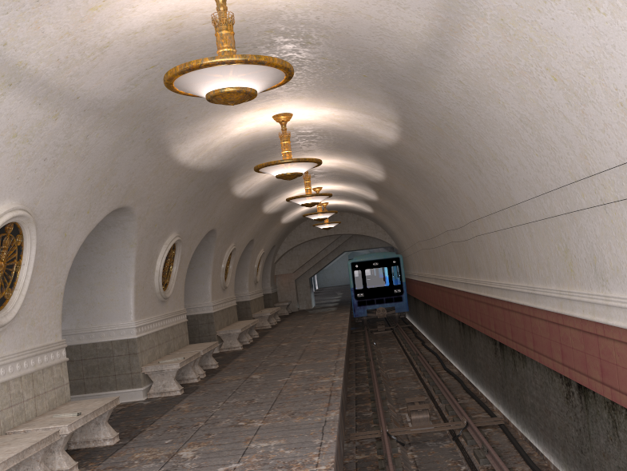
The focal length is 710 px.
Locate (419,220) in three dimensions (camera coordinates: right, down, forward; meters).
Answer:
(2.56, -0.36, 17.02)

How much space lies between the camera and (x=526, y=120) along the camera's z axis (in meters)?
6.00

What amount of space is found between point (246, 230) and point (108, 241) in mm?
9041

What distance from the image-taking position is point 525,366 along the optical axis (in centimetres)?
955

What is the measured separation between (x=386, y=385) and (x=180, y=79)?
1202cm

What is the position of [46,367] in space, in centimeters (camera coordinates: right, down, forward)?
(-293, 145, 786)

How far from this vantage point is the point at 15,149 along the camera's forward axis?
249 inches

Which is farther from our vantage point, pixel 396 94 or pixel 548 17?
pixel 396 94

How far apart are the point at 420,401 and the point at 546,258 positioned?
5.86 m

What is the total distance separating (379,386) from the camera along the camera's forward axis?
595 inches

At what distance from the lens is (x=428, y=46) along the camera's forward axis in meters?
6.18

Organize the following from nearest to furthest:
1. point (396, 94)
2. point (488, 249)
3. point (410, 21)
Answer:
1. point (410, 21)
2. point (396, 94)
3. point (488, 249)

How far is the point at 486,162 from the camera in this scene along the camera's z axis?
807 cm

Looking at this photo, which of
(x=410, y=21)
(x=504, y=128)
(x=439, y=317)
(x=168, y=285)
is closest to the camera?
(x=410, y=21)

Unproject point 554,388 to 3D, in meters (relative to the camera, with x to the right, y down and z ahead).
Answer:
(2.83, 1.79, 8.17)

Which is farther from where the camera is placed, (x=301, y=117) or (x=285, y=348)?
(x=285, y=348)

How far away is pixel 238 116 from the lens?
32.5 ft

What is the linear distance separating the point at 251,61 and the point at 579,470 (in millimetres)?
5577

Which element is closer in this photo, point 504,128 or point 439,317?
point 504,128

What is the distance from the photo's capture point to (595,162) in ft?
17.0

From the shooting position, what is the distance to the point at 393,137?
420 inches

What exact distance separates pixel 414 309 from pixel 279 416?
20152mm

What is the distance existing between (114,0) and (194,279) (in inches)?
477
